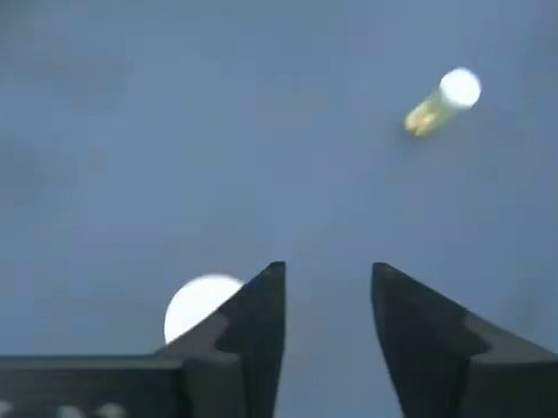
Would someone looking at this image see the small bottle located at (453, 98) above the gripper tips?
yes
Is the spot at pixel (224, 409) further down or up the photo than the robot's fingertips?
down
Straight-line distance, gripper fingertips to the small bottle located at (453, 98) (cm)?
19.8 cm
